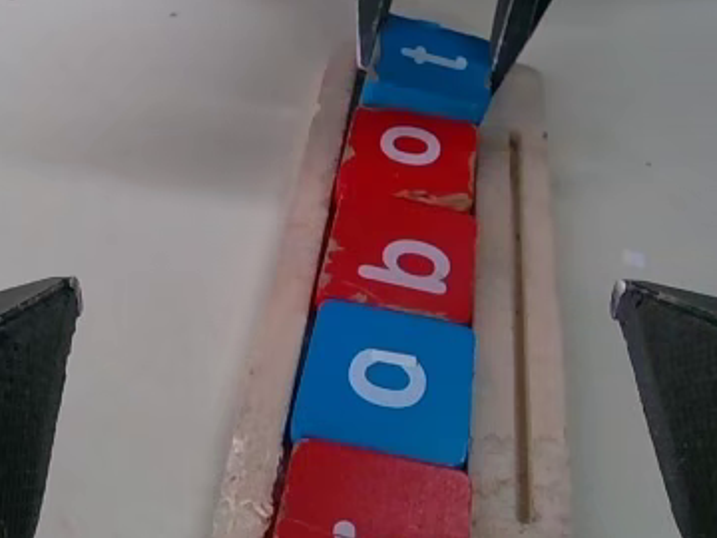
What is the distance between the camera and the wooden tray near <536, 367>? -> 16.1 cm
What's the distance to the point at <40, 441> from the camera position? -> 8.5 cm
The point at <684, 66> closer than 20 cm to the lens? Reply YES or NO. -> NO
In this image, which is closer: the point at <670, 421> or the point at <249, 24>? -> the point at <670, 421>
